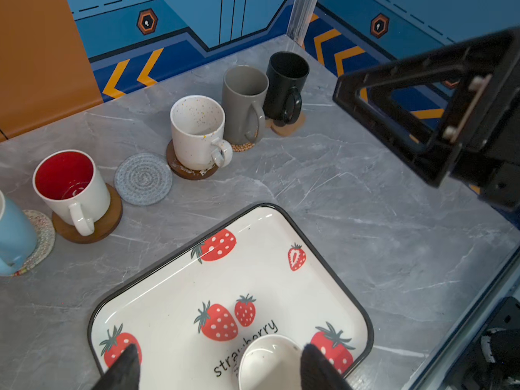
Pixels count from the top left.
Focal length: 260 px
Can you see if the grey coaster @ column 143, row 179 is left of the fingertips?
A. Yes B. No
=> A.
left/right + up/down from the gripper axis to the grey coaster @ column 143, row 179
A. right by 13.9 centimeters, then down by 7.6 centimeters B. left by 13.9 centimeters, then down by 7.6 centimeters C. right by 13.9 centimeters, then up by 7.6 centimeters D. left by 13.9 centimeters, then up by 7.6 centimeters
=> B.
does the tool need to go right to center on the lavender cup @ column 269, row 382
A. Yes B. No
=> A.
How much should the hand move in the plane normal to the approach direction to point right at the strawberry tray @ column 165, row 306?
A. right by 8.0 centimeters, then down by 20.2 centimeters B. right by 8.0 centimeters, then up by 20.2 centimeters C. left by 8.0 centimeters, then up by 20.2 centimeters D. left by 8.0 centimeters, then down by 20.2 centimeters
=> D.
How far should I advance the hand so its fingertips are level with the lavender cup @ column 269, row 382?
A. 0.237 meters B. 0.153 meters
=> B.
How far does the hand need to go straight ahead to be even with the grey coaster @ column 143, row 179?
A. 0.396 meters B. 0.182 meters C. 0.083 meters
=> A.
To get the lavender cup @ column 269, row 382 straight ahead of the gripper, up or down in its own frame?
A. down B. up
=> A.
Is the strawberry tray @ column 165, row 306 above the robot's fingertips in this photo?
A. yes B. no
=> A.
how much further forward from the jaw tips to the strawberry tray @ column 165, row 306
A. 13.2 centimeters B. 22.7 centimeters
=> B.
